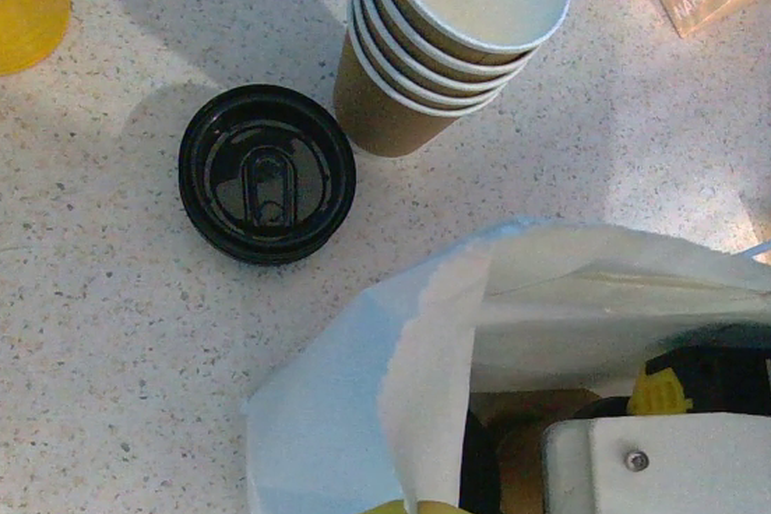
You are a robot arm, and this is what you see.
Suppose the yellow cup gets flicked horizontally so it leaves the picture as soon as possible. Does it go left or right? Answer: Left.
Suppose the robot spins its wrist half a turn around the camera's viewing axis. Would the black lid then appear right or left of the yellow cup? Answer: Left.
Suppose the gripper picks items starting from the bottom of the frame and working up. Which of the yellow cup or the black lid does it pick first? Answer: The black lid.
